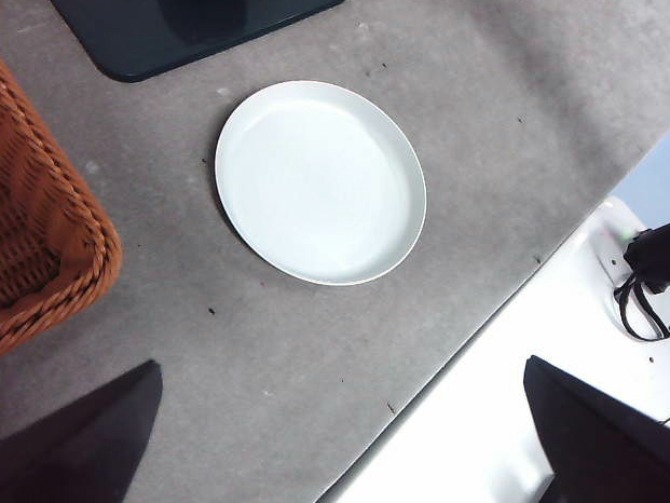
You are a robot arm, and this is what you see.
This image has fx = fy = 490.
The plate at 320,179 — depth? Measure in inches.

16.8 inches

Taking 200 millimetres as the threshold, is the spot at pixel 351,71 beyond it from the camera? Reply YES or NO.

YES

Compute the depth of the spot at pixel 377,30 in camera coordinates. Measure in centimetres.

51.2 centimetres

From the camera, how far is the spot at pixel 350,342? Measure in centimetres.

39.4 centimetres

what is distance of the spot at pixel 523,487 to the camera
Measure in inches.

16.0 inches

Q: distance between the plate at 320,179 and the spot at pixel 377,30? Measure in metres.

0.195 metres

